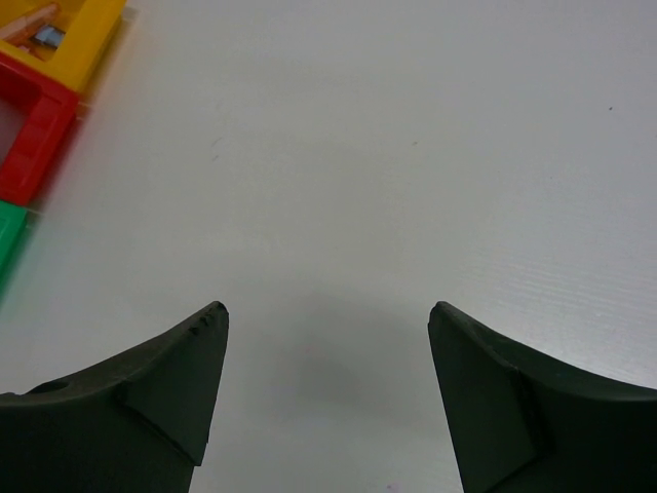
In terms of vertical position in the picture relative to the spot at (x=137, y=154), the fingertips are further down.
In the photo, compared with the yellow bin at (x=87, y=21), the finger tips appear lower.
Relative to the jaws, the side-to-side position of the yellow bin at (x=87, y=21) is 236 millimetres left.
